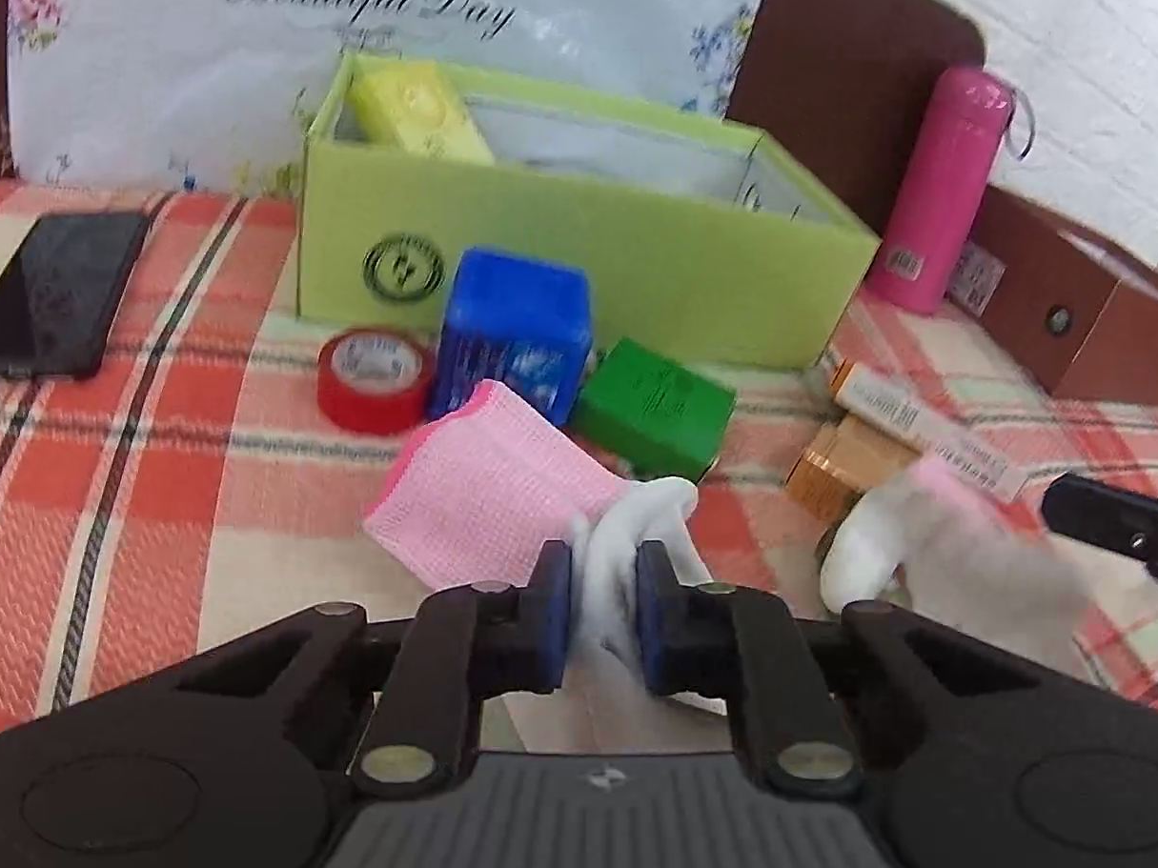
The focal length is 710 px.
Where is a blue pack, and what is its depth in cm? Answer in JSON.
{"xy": [516, 332], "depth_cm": 25.1}
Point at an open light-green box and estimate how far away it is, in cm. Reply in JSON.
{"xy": [597, 246], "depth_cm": 30.9}
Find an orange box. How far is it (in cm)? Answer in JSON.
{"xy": [835, 470], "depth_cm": 29.9}
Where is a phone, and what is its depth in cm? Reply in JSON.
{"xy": [58, 293], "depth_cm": 25.4}
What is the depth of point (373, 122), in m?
0.335
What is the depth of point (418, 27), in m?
0.373
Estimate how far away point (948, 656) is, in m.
0.082
